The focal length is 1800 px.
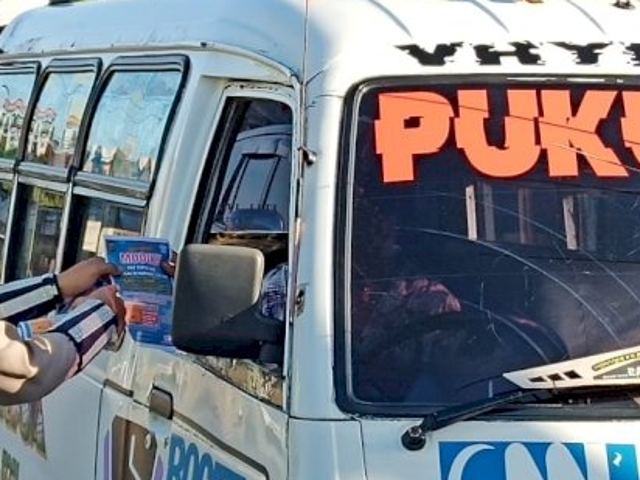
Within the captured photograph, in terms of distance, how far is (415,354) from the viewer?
3521mm

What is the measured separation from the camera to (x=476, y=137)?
3.73 meters

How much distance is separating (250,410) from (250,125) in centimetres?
81

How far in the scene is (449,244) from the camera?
3.65m

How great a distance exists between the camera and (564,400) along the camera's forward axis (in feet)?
11.3

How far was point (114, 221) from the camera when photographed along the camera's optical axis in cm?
477

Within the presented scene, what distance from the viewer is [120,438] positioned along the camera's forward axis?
439 centimetres

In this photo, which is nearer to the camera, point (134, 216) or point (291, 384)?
point (291, 384)

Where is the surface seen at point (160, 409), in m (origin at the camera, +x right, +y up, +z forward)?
(-0.36, -0.39, 4.08)

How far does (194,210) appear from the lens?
4.23m

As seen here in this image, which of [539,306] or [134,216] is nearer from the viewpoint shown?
[539,306]

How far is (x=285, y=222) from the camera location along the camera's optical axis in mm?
4002

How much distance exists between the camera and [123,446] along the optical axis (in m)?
4.35

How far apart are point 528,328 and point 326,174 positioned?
0.51 metres

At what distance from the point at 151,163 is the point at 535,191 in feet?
3.79

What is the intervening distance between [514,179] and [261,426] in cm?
74

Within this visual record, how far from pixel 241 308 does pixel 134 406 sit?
0.89m

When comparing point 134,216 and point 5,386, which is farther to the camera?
point 134,216

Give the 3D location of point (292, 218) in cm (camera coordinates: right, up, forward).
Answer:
(-5, 4, 362)

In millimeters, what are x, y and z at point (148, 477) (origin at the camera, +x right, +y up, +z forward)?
(-395, -547, 4115)

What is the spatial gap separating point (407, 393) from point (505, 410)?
7.9 inches
